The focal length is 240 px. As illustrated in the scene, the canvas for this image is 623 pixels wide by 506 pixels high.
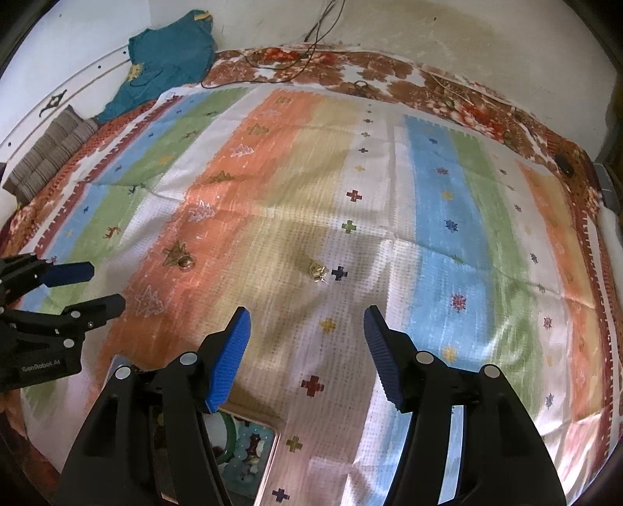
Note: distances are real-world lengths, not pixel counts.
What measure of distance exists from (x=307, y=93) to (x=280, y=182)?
33.5cm

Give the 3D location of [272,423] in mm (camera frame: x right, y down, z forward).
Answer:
(-33, 146, 168)

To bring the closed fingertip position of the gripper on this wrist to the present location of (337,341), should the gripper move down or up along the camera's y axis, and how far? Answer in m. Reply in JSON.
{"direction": "down", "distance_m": 0.043}

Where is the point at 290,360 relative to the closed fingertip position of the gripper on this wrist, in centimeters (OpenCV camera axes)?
(-1.9, 5.8, 7.1)

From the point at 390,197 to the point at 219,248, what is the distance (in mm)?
226

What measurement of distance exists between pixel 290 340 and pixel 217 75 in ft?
2.631

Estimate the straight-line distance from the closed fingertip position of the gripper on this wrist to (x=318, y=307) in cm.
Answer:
9.8

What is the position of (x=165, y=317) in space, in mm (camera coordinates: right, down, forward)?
(-153, 66, 212)

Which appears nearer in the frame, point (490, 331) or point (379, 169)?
point (490, 331)

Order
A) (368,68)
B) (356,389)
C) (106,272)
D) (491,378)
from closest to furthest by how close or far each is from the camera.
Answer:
(491,378), (356,389), (106,272), (368,68)

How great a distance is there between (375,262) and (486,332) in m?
0.160

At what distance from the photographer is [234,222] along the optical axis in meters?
0.281

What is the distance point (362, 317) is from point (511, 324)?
20.2 cm

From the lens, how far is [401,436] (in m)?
0.156

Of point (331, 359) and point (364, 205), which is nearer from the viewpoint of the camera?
point (331, 359)

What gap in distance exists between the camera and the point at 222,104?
1.470ft

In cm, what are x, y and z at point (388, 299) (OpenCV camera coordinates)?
(7.7, 4.5, 23.0)

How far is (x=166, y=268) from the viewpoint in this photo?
24.2cm

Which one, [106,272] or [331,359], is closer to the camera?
[331,359]

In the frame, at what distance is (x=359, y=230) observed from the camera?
10.59 inches

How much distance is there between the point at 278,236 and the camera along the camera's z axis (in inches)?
10.59

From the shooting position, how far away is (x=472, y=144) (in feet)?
1.388

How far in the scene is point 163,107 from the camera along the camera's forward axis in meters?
0.493

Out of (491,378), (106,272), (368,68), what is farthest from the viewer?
(368,68)

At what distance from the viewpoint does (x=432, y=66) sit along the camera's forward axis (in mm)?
551

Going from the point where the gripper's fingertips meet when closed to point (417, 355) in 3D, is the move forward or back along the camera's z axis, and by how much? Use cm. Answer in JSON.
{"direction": "back", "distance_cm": 5.4}

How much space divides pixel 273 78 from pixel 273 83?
0.198 ft
